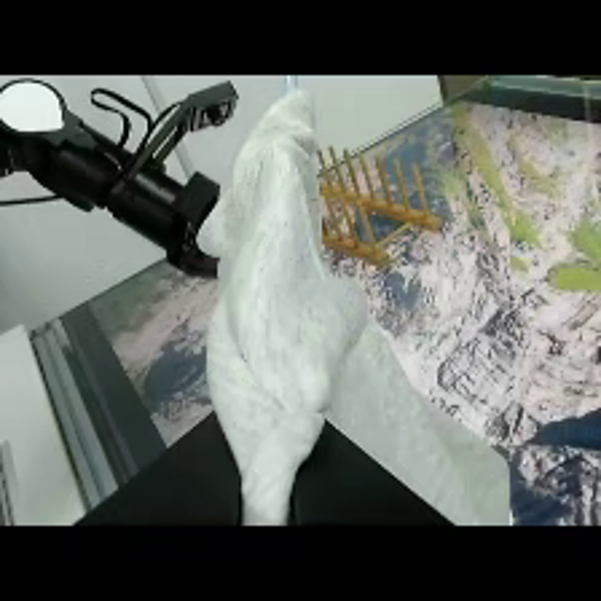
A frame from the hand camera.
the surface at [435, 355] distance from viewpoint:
0.721 meters
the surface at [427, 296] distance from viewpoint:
0.820 meters
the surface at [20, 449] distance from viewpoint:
0.843 meters
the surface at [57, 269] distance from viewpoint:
1.148 meters
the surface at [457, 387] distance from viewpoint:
0.670 meters
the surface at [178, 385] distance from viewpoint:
0.845 meters
